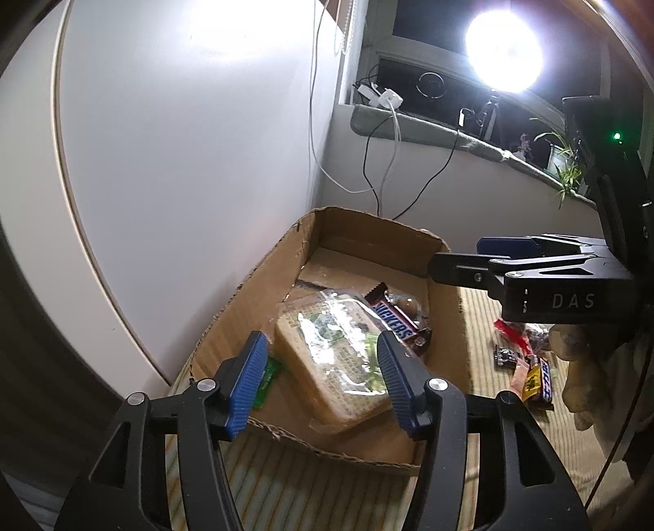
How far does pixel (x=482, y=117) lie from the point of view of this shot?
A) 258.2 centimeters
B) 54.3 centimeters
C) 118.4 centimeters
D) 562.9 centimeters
B
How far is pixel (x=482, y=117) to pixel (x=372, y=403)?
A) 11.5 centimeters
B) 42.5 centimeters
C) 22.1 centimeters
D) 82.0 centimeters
D
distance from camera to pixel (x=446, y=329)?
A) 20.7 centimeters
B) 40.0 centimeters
A
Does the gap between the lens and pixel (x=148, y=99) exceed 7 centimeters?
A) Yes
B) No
A
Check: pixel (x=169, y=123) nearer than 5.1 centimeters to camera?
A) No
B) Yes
A
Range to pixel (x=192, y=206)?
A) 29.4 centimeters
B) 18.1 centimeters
B
